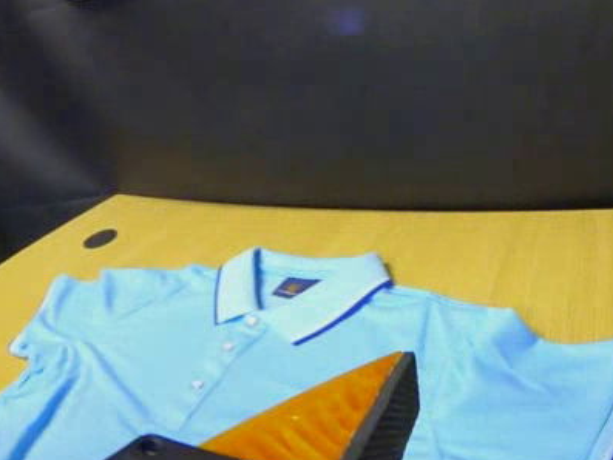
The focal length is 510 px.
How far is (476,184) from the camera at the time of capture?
1.602 ft

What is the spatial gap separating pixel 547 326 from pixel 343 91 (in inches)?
12.83

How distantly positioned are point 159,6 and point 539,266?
53.6 centimetres

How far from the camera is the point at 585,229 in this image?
40.5 cm

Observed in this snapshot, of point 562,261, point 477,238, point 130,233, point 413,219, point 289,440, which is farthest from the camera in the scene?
point 130,233

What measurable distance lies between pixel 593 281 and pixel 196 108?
49.3 cm

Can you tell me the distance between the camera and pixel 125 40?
590 mm

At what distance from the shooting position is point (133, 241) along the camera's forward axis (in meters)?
0.638

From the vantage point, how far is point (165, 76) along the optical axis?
0.589 m

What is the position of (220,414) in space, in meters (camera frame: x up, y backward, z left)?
(-0.147, -0.330, 0.076)

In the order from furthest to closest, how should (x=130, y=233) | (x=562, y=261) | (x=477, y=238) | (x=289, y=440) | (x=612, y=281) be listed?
(x=130, y=233) → (x=477, y=238) → (x=562, y=261) → (x=612, y=281) → (x=289, y=440)

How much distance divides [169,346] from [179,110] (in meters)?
0.338

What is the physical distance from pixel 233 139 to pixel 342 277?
260mm

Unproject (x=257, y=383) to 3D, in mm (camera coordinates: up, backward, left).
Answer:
(-125, -349, 47)

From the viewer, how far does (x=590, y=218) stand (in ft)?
1.369

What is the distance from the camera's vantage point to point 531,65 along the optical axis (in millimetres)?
384

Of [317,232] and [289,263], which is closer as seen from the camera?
[289,263]

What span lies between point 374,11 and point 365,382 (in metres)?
0.405

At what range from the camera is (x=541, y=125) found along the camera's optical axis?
0.415 m

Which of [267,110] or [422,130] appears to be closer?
[422,130]

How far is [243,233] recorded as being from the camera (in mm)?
600

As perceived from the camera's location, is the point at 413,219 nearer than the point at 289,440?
No

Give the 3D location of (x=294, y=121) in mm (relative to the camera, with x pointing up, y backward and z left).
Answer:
(133, -542, 17)
